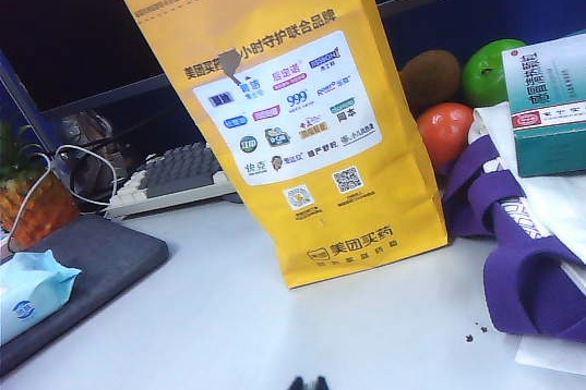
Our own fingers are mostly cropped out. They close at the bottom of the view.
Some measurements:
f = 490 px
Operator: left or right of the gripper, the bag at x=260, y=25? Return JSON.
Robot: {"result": "left"}
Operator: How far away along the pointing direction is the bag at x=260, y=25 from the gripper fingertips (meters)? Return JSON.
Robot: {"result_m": 0.271}
